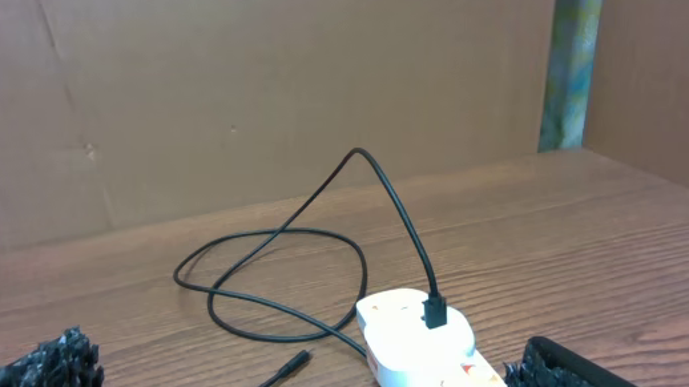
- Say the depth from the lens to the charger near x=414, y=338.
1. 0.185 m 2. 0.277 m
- 2
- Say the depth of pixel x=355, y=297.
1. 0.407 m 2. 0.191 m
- 1
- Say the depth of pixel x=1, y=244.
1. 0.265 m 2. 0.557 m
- 2
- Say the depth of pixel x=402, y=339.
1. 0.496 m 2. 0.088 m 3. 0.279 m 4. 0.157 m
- 3
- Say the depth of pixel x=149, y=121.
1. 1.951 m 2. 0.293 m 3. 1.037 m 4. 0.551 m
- 4
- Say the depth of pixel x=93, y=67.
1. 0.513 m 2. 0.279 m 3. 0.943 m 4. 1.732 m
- 1
